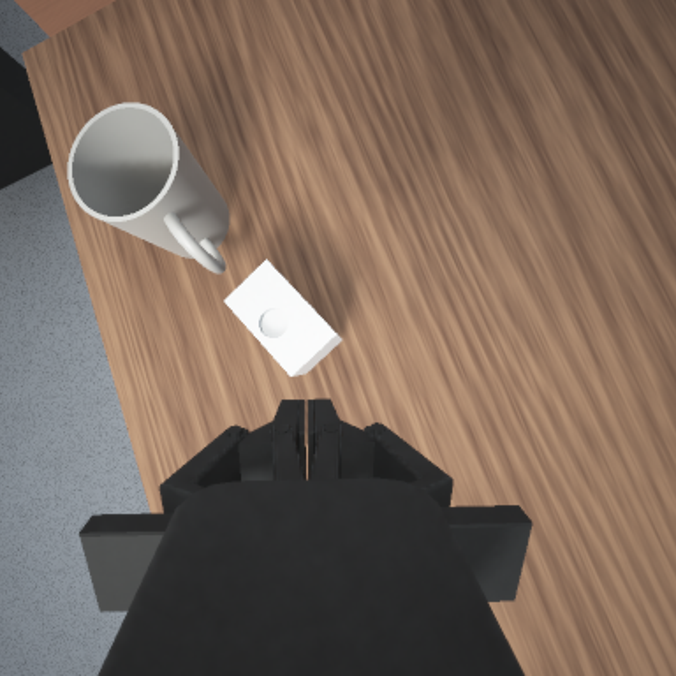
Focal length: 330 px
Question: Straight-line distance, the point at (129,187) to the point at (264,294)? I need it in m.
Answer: approx. 0.157 meters

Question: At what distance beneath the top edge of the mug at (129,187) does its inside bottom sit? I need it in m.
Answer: approx. 0.094 meters

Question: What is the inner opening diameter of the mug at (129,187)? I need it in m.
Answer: approx. 0.076 meters

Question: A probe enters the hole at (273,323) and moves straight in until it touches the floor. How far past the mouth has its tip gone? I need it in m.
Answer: approx. 0.007 meters

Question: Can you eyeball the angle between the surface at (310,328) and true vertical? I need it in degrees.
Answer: approx. 90°

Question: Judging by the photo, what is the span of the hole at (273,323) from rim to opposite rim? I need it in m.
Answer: approx. 0.022 meters

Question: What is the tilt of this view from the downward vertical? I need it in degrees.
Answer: approx. 6°

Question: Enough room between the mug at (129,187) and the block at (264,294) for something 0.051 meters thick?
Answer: no

